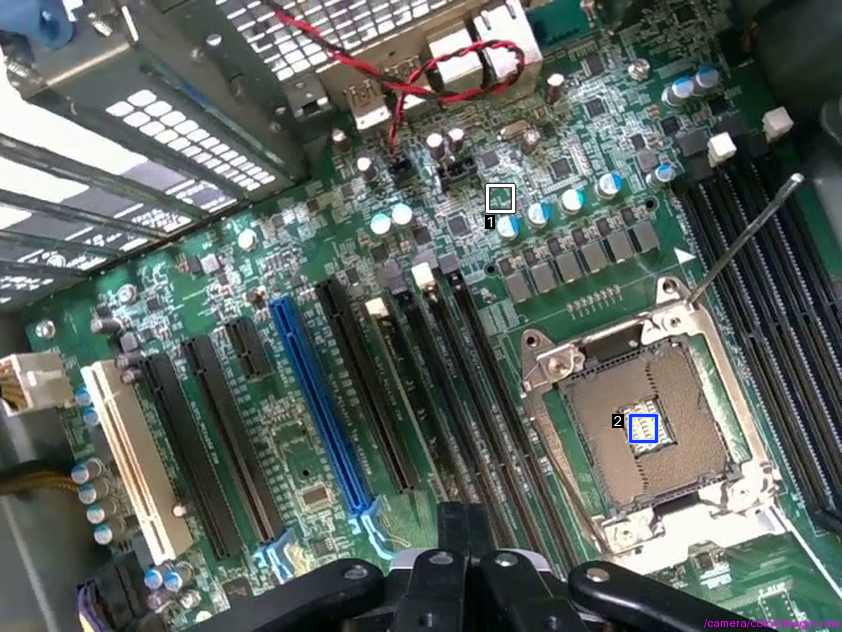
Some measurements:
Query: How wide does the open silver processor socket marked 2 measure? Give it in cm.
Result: 7.8
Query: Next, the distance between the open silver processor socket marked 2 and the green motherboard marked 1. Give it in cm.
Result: 10.7
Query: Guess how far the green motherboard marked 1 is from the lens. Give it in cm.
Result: 20.7
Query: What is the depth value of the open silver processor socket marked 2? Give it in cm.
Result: 20.2
